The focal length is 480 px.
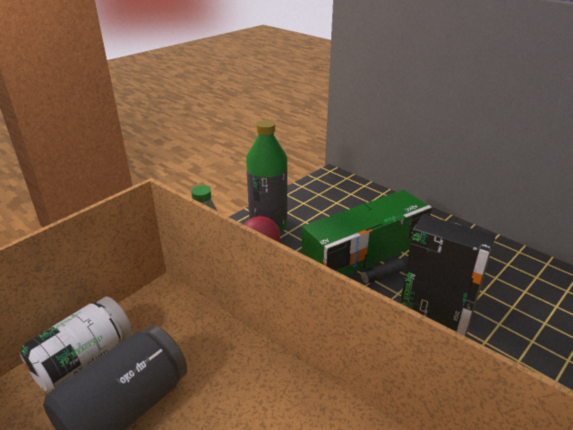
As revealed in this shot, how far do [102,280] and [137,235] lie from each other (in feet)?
0.258

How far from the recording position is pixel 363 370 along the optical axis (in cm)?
54.8

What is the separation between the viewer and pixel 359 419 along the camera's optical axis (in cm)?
55.4

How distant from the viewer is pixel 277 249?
1.822 feet

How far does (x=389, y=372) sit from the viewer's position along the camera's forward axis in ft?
1.706

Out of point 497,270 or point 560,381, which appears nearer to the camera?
point 560,381

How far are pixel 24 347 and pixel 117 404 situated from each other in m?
0.149

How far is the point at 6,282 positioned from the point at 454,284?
53.2 centimetres

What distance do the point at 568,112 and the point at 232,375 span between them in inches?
23.62

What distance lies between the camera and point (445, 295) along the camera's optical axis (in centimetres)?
60.5

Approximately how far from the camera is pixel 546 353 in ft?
2.093

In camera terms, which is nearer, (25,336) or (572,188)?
(25,336)

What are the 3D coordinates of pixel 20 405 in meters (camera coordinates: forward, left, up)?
(0.570, 0.314, -0.224)

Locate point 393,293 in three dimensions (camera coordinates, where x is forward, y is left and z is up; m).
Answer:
(0.734, -0.162, -0.119)

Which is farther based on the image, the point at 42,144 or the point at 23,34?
the point at 42,144

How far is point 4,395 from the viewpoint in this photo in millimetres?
581

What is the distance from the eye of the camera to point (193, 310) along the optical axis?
2.294ft
